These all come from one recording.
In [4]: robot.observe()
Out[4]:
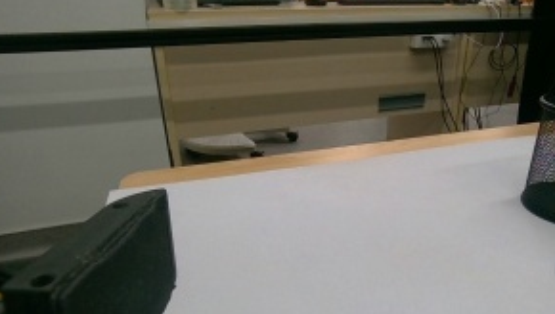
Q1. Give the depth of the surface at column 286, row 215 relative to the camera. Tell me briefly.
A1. Approximately 0.373 metres.

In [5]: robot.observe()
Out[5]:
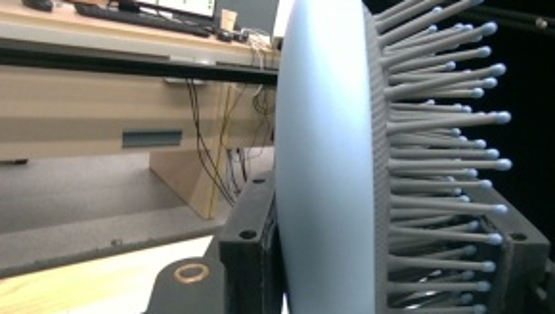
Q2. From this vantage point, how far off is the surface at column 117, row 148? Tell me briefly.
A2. Close to 1.479 metres.

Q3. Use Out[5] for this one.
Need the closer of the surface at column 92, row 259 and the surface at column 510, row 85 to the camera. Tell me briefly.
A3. That's the surface at column 510, row 85.

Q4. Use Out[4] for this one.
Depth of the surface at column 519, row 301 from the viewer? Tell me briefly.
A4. The surface at column 519, row 301 sits about 0.250 metres away.

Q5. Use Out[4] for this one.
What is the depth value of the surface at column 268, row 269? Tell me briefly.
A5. The camera is 0.300 metres from the surface at column 268, row 269.

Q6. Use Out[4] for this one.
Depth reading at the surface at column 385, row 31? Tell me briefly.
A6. Roughly 1.190 metres from the viewpoint.

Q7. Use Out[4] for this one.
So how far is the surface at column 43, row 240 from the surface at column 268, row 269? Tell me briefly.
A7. I'd say 1.426 metres.

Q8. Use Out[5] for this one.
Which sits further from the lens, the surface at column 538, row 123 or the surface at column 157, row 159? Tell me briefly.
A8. The surface at column 157, row 159 is more distant.

